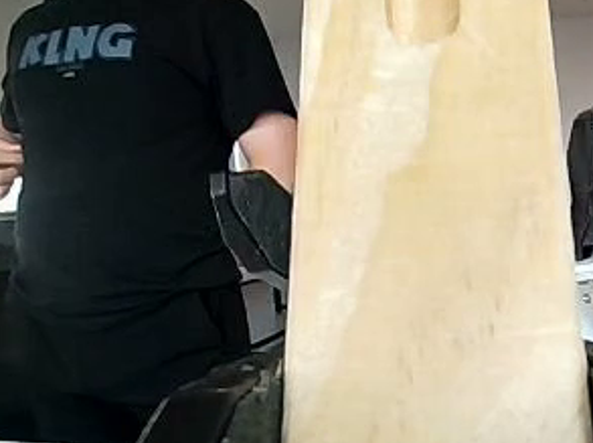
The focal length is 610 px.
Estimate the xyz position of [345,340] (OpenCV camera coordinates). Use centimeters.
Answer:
(0.6, 1.5, 7.5)

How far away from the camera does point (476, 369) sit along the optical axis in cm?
7.0

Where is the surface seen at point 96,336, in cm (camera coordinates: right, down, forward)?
(-31.4, 18.9, 104.5)

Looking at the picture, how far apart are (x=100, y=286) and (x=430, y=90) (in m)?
1.00

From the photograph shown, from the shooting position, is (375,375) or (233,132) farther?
(233,132)

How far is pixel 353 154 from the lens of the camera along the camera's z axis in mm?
85

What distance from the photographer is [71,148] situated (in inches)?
40.36

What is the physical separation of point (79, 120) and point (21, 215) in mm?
198

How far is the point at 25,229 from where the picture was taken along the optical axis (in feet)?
3.56

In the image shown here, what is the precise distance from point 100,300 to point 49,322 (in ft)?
0.36

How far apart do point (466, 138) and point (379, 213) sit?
0.051 ft

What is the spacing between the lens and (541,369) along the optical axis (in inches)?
2.67

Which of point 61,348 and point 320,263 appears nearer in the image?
point 320,263

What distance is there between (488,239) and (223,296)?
0.99 metres

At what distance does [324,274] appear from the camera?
0.260ft

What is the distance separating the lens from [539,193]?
7.7 centimetres

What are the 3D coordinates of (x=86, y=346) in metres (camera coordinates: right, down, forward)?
(-0.332, 0.206, 1.052)

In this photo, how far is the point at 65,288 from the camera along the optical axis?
1.05m

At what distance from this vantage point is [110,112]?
1008 millimetres

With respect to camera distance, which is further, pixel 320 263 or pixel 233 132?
pixel 233 132
